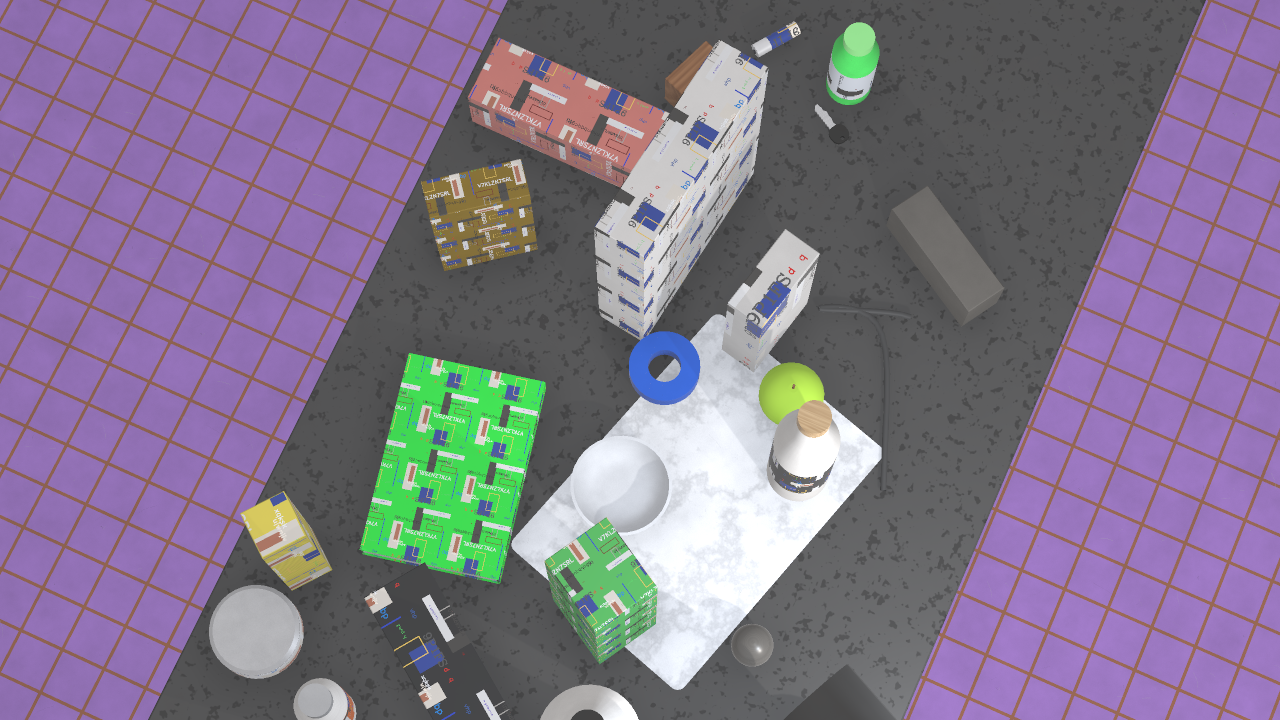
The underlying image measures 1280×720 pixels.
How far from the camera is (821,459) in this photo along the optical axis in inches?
83.77

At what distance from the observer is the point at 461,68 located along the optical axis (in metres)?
3.217

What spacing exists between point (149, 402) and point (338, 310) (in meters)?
0.274

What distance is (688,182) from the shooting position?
6.736ft

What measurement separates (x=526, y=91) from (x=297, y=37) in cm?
100.6

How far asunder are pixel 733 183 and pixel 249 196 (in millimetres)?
1090

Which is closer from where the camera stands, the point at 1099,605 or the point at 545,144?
the point at 545,144

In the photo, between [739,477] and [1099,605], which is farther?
[1099,605]

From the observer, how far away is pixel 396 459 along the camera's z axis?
226.0 centimetres

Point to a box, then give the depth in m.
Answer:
[562,113], 2.299 m

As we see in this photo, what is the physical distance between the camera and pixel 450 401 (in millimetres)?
2274

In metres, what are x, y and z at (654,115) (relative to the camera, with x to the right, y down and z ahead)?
(0.014, -0.237, 2.299)

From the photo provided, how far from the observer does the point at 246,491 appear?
3072 mm

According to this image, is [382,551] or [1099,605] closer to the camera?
[382,551]

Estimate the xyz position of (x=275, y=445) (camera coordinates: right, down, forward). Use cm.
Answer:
(-47.5, 11.2, 308.7)

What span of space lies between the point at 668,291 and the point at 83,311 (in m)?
1.147

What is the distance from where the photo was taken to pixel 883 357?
2.306m

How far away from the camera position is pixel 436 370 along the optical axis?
7.486 ft
